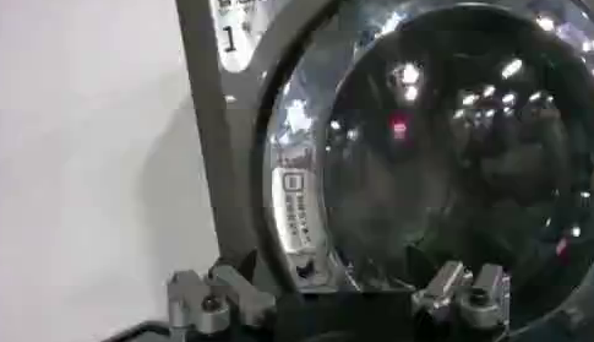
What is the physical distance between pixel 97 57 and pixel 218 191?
2.589 feet

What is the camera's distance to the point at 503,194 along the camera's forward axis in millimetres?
556

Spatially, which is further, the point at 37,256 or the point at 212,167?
the point at 37,256

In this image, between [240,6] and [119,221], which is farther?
[119,221]

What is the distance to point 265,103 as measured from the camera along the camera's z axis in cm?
51.8

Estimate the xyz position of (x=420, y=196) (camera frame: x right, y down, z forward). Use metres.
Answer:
(0.175, 0.036, 0.564)

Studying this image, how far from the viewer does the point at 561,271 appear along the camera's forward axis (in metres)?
0.554

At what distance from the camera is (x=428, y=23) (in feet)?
1.751

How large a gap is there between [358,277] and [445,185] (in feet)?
0.580

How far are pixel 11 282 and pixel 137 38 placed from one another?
70.0 cm

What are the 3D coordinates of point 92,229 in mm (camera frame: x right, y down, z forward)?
(-531, 153, 1079)

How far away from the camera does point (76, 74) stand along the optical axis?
3.572ft

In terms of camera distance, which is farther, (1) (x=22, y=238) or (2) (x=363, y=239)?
(1) (x=22, y=238)

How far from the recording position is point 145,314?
1.089 metres

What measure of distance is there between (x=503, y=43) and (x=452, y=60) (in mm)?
72

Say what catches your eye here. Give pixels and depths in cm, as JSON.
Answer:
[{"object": "dryer door", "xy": [463, 141], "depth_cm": 55.1}]

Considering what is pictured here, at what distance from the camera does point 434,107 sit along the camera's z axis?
1.812 ft

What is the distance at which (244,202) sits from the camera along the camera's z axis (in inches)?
20.50
